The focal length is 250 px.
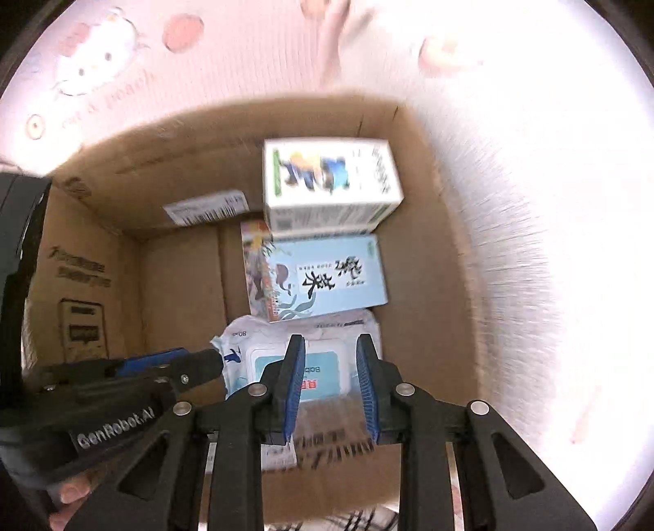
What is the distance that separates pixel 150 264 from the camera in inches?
8.95

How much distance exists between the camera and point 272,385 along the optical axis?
79 millimetres

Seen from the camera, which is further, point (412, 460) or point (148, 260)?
point (148, 260)

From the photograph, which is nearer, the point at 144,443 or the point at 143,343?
the point at 144,443

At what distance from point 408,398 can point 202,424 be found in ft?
0.21

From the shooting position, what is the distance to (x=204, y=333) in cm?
23.2

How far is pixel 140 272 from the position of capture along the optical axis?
0.733 feet

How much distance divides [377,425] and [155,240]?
280 mm

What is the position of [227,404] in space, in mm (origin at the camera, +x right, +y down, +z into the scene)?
(-31, 41, 66)

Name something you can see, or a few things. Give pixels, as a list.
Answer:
- colourful picture book (257,269)
- light blue box (330,277)
- open cardboard box (425,261)

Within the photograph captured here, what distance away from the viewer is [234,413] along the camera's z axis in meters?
0.06

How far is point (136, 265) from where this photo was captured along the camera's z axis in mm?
221

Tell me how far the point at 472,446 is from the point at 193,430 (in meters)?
0.08

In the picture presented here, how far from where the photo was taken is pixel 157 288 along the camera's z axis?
226mm

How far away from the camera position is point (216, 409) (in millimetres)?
66

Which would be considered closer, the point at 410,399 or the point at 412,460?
the point at 412,460

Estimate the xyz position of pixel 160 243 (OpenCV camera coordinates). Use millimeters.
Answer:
(-186, -33, 234)
